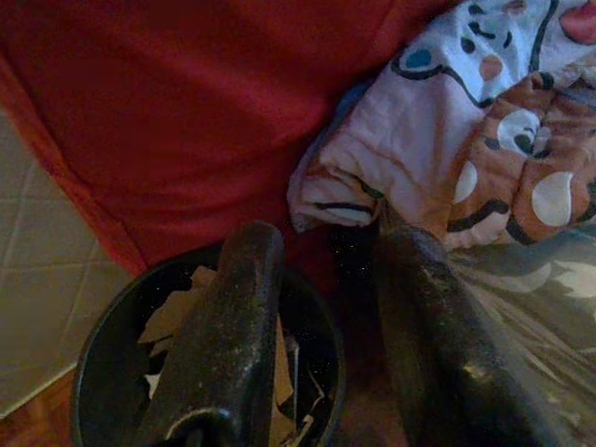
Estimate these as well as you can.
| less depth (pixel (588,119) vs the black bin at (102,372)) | pixel (588,119) |
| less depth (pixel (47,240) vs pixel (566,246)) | pixel (566,246) |
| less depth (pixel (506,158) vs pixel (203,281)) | pixel (506,158) |
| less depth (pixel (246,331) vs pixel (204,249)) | pixel (246,331) |
